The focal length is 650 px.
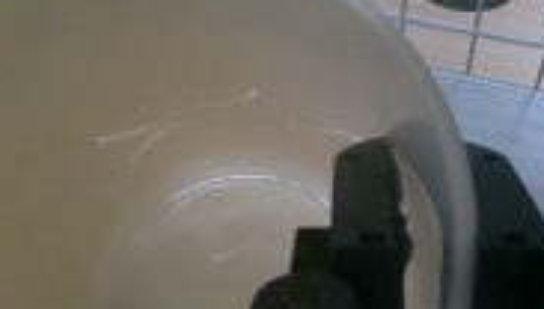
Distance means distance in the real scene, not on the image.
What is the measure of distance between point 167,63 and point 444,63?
0.129 m

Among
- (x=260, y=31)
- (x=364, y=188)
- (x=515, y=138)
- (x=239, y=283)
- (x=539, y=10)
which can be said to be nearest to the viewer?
(x=364, y=188)

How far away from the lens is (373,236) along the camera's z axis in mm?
80

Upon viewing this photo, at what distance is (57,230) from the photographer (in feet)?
0.561

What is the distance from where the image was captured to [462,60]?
0.251 meters

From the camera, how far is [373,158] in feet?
0.343

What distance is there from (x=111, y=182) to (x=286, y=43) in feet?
0.208

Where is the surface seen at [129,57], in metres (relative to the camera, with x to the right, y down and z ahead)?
(-0.033, -0.023, 0.160)

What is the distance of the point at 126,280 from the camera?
176 mm

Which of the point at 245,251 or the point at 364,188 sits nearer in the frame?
the point at 364,188

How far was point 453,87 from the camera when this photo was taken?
8.91 inches

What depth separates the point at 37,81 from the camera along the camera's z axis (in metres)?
0.151

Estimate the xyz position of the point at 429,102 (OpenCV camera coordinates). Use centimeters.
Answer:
(2.3, -0.8, 9.2)

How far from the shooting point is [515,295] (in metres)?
0.074

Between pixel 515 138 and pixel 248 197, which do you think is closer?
pixel 248 197

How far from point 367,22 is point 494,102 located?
129 millimetres

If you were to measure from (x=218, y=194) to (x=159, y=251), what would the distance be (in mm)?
21

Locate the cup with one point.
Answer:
[99,230]
